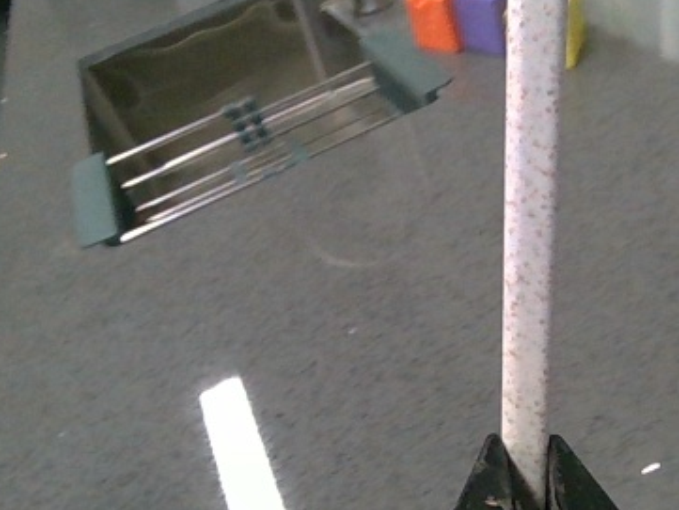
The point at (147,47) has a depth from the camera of 115.6 centimeters.
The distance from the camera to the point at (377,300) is 51.8 centimeters.
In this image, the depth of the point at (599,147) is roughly 57.7 centimeters.
